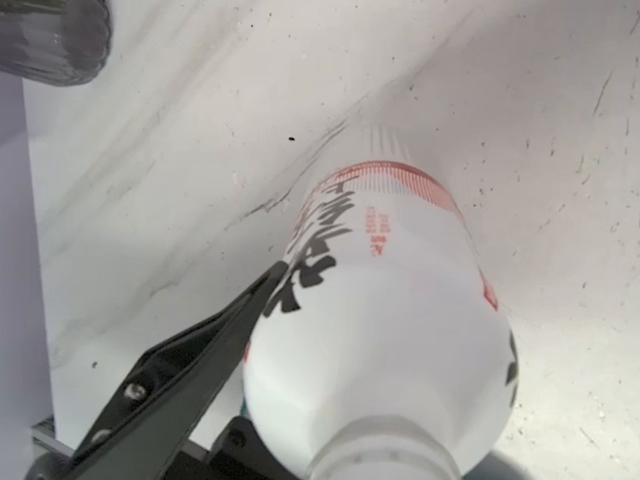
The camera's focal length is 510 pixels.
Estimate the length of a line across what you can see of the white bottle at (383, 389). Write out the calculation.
Actual span ~ 7.0 cm
Edges: (248, 354), (506, 422)
Span in pixels = sqrt((506 - 248)**2 + (422 - 354)**2) = 267 px
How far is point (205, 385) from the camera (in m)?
0.137
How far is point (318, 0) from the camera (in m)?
0.336
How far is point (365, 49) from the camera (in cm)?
32.0
